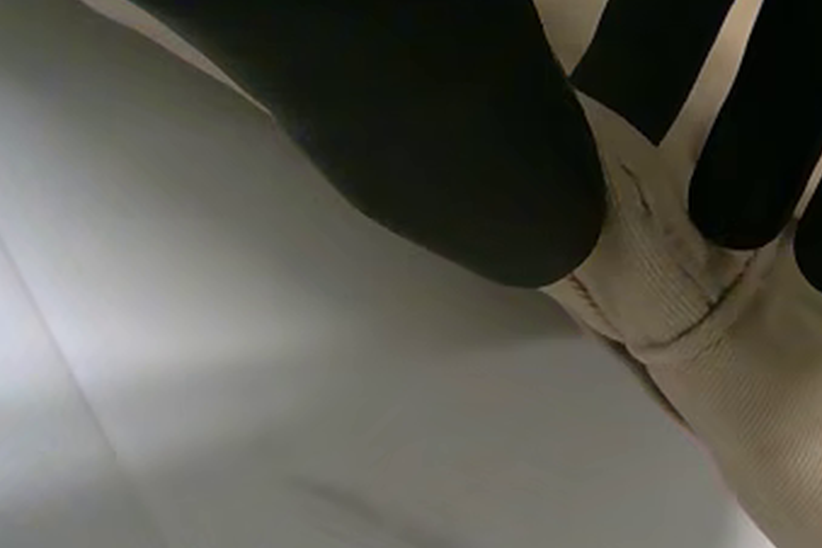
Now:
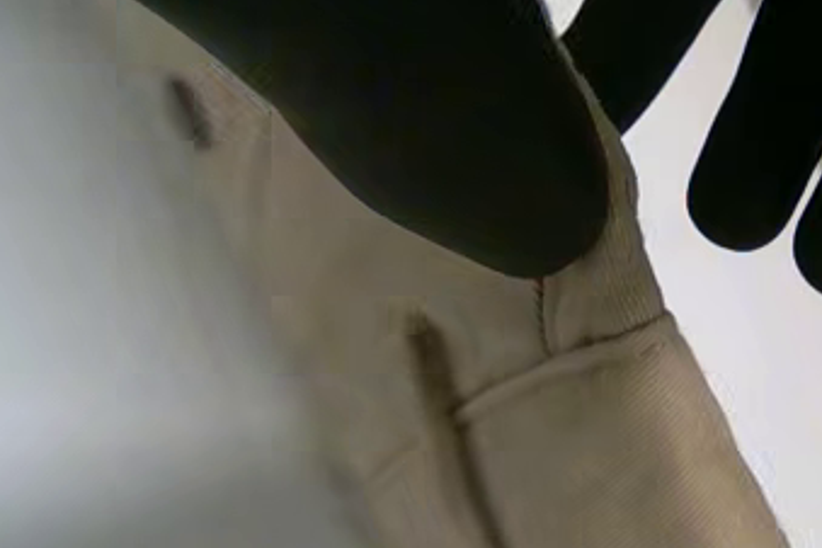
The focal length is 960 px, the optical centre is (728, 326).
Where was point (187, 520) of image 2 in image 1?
out of view
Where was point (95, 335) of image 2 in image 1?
out of view
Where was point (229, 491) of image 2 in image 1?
[32, 487]
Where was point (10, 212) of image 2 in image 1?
out of view
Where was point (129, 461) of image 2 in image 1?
out of view
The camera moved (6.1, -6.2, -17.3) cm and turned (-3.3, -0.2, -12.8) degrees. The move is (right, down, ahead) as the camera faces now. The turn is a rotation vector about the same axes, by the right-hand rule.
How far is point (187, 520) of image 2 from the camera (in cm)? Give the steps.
Match in image 1: out of view, so can't triangulate
Depth: about 30.2 cm
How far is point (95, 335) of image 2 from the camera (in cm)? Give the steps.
Match in image 1: out of view, so can't triangulate
Depth: about 30.4 cm
